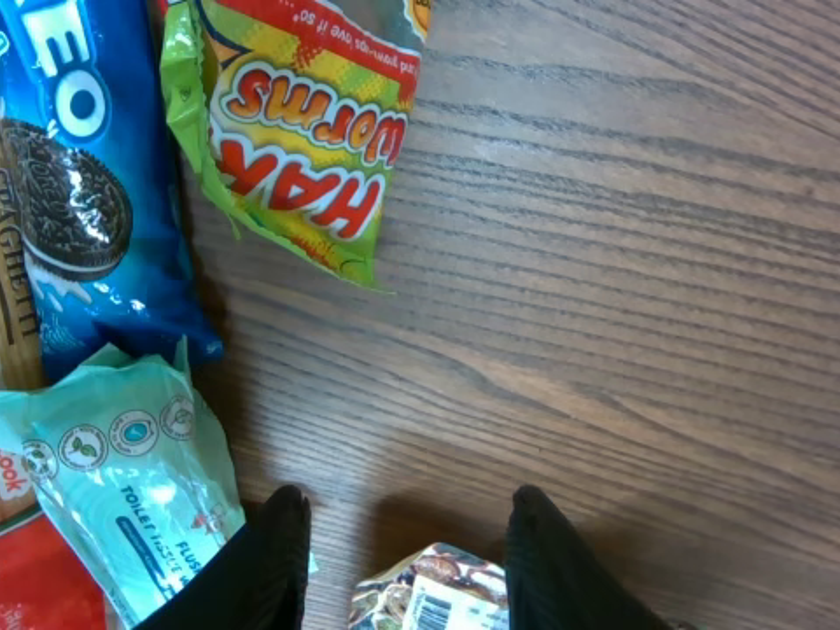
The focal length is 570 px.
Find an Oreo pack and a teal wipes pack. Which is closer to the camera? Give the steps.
Oreo pack: at (67, 49), depth ≈ 15.2 cm
Teal wipes pack: at (116, 434), depth ≈ 17.4 cm
Depths: 15.2 < 17.4
Closer to the camera: Oreo pack
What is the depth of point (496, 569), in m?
0.24
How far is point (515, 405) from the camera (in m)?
0.23
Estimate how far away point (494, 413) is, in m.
0.24
